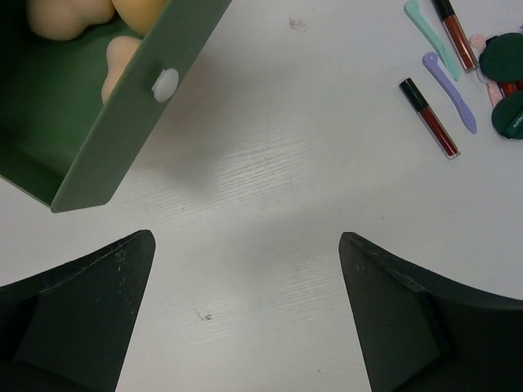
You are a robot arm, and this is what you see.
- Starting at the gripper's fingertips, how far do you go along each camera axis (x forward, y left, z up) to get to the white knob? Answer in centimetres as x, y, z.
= (3.8, 4.9, 8.5)
